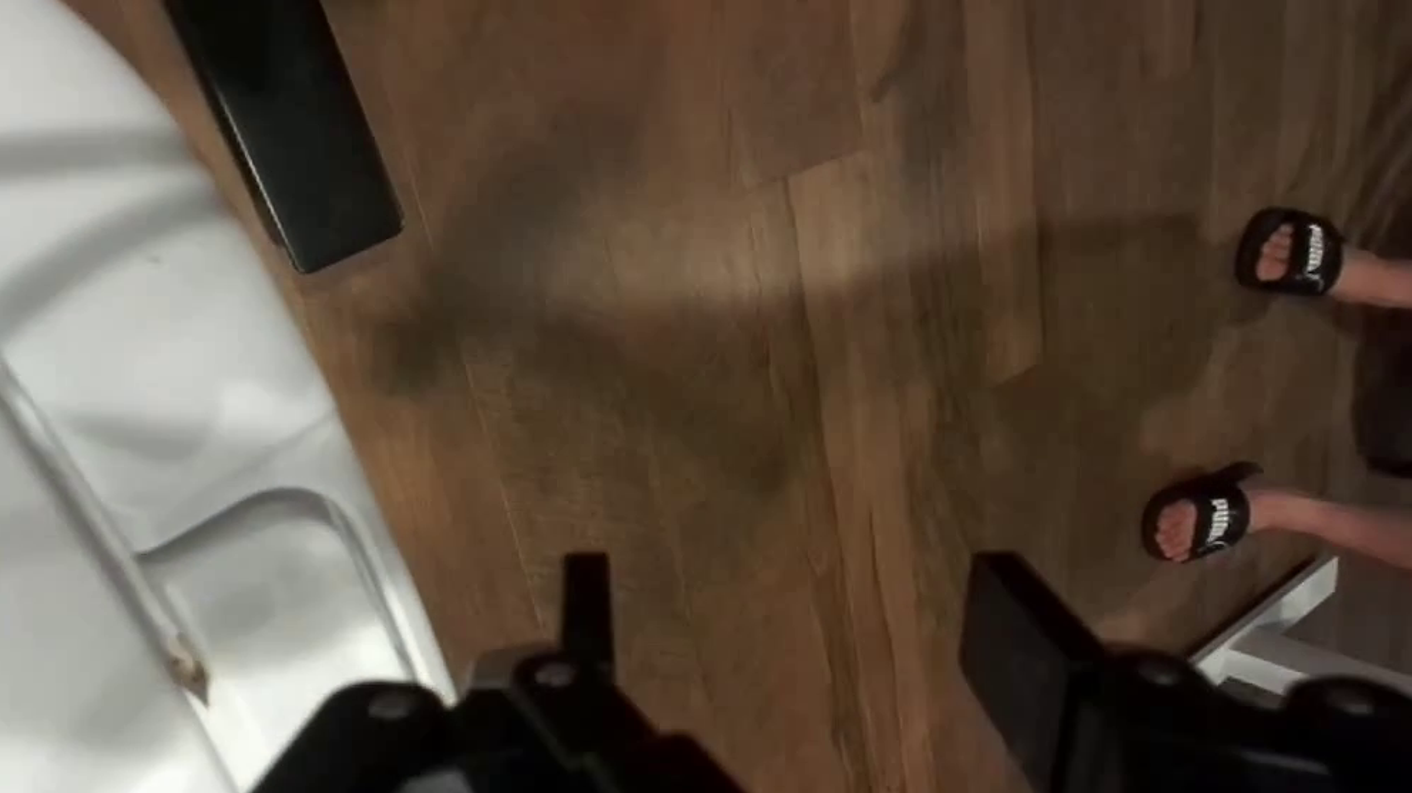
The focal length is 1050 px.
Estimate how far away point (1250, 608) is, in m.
1.65
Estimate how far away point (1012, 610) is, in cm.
14.9
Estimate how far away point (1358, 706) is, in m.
0.11
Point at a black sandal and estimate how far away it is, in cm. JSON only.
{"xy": [1315, 261], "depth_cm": 142.9}
